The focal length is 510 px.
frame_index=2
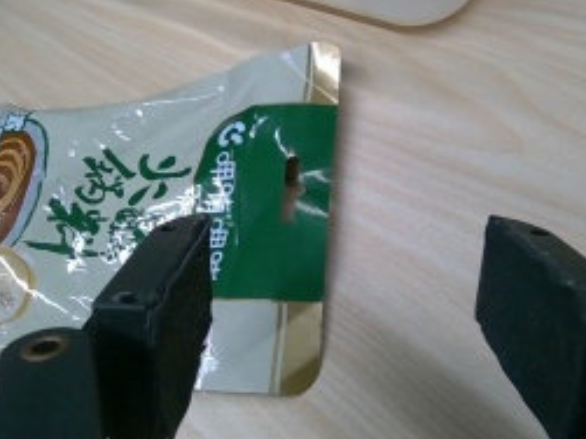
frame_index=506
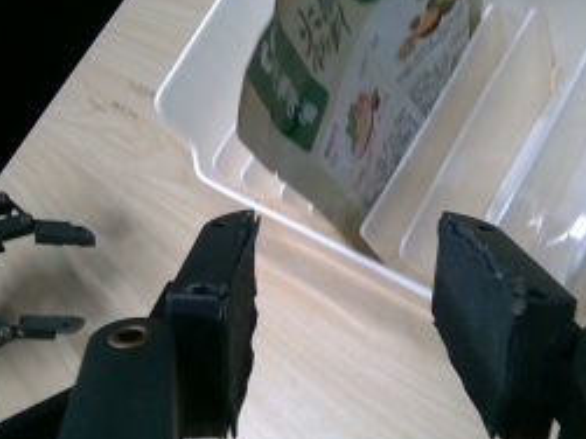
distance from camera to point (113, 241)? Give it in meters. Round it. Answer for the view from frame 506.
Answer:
~0.41 meters
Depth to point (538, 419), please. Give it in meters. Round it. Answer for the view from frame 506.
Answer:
~0.07 meters
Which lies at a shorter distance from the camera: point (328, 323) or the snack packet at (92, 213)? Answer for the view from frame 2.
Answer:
Point (328, 323)
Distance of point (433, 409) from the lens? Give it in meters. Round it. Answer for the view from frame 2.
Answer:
~0.13 meters
